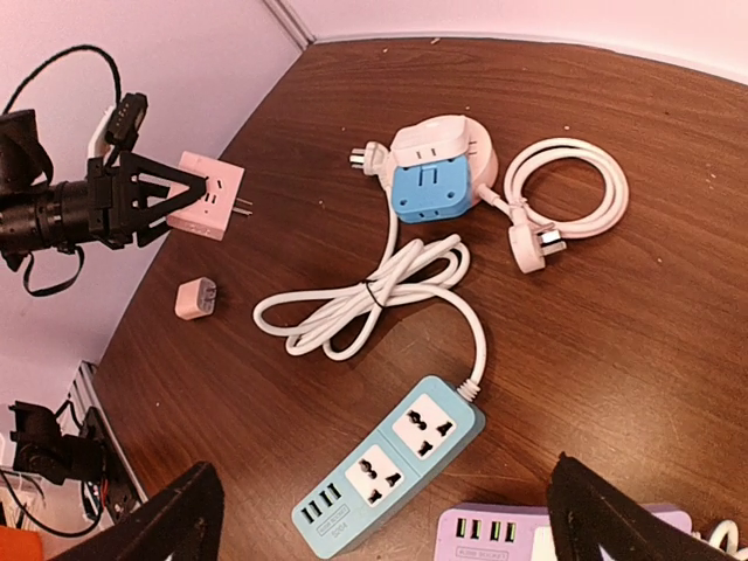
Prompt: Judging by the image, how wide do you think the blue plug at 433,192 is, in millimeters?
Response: 64 millimeters or so.

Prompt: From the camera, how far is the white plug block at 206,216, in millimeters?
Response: It's roughly 312 millimeters from the lens.

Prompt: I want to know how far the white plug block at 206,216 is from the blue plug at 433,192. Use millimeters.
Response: Estimated: 190 millimeters.

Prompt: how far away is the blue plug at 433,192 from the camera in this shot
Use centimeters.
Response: Estimated at 30.6 centimeters.

